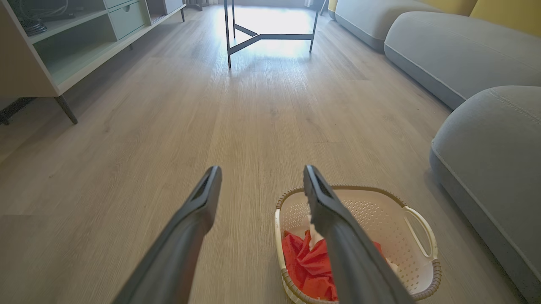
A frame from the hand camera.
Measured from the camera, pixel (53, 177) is 68.3 centimeters away.
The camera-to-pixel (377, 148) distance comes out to 82.8 centimeters.
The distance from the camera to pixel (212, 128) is 89.7 centimeters.
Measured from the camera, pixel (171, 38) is 176.4 centimeters away.
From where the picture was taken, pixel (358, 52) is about 165.9 centimeters away.
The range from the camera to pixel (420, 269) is 38.5 centimeters.
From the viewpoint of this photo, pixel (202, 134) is 86.2 centimeters away.
